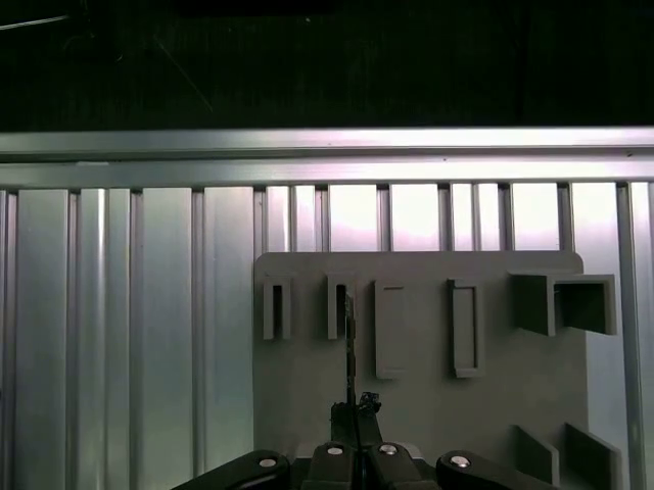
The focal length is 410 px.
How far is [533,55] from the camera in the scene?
110.3cm

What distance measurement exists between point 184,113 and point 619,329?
108.2cm

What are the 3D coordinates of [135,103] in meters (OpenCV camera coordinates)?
(-0.515, -0.392, 1.077)

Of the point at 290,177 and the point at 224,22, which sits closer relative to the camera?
the point at 290,177

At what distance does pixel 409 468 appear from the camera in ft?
0.332

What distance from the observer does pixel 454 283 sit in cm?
24.4

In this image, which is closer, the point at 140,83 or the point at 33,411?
the point at 33,411

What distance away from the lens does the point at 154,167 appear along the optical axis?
258 millimetres

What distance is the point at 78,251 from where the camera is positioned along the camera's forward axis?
254 millimetres

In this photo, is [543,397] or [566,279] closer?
[566,279]

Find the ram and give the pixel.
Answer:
[349, 348]

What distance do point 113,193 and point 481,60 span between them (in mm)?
1120

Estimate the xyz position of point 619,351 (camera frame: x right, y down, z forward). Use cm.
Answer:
(18.9, 6.6, 25.8)

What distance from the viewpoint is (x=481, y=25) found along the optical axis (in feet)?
3.624

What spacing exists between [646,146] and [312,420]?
281 millimetres

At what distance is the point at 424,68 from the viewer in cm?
109.5

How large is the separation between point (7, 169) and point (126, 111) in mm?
942

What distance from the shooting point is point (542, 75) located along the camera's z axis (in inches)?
43.29
